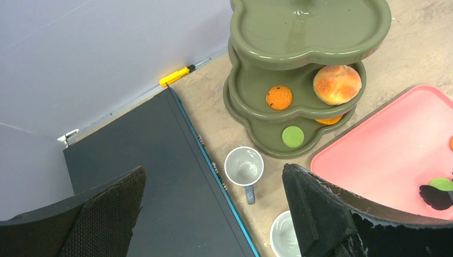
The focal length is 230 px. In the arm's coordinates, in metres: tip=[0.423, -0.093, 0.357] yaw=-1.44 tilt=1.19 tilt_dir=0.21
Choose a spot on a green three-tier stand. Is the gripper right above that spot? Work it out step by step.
Green three-tier stand: pixel (320, 51)
Spot straight below the gripper: (254, 199)
Gap right in the picture ~ 0.095 m
Gap up in the picture ~ 0.141 m
Picture right, in the arm's axes = (cos(yaw), sin(yaw)) = (cos(-1.44), sin(-1.44)) = (0.130, -0.991)
Picture up, in the arm's axes = (-sin(yaw), cos(yaw)) = (0.991, 0.130)
Move = gap right * picture right + gap up * picture up = 0.095 * (0.130, -0.991) + 0.141 * (0.991, 0.130) = (0.152, -0.076) m
Target = tip + move = (0.423, -0.093) + (0.152, -0.076) = (0.575, -0.169) m
Distance to move = sqrt(0.152**2 + (-0.076)**2) = 0.170 m
Lined up (within 0.02 m)? 0.170 >= 0.02, so no
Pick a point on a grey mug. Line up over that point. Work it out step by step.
Grey mug: pixel (244, 167)
Spot straight below the gripper: (254, 199)
Gap right in the picture ~ -0.014 m
Gap up in the picture ~ 0.052 m
Picture right, in the arm's axes = (cos(yaw), sin(yaw)) = (cos(-1.44), sin(-1.44)) = (0.130, -0.991)
Picture up, in the arm's axes = (-sin(yaw), cos(yaw)) = (0.991, 0.130)
Move = gap right * picture right + gap up * picture up = -0.014 * (0.130, -0.991) + 0.052 * (0.991, 0.130) = (0.050, 0.021) m
Target = tip + move = (0.423, -0.093) + (0.050, 0.021) = (0.473, -0.072) m
Distance to move = sqrt(0.050**2 + 0.021**2) = 0.054 m
Lined up already (within 0.02 m)? 0.054 >= 0.02, so no
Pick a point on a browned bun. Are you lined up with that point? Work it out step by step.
Browned bun: pixel (336, 84)
Spot straight below the gripper: (254, 199)
Gap right in the picture ~ 0.133 m
Gap up in the picture ~ 0.148 m
Picture right, in the arm's axes = (cos(yaw), sin(yaw)) = (cos(-1.44), sin(-1.44)) = (0.130, -0.991)
Picture up, in the arm's axes = (-sin(yaw), cos(yaw)) = (0.991, 0.130)
Move = gap right * picture right + gap up * picture up = 0.133 * (0.130, -0.991) + 0.148 * (0.991, 0.130) = (0.164, -0.113) m
Target = tip + move = (0.423, -0.093) + (0.164, -0.113) = (0.587, -0.206) m
Distance to move = sqrt(0.164**2 + (-0.113)**2) = 0.199 m
Lined up (within 0.02 m)? 0.199 >= 0.02, so no
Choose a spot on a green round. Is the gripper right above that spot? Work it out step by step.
Green round: pixel (293, 136)
Spot straight below the gripper: (254, 199)
Gap right in the picture ~ 0.080 m
Gap up in the picture ~ 0.126 m
Picture right, in the arm's axes = (cos(yaw), sin(yaw)) = (cos(-1.44), sin(-1.44)) = (0.130, -0.991)
Picture up, in the arm's axes = (-sin(yaw), cos(yaw)) = (0.991, 0.130)
Move = gap right * picture right + gap up * picture up = 0.080 * (0.130, -0.991) + 0.126 * (0.991, 0.130) = (0.135, -0.063) m
Target = tip + move = (0.423, -0.093) + (0.135, -0.063) = (0.558, -0.156) m
Distance to move = sqrt(0.135**2 + (-0.063)**2) = 0.149 m
Lined up (within 0.02 m)? 0.149 >= 0.02, so no
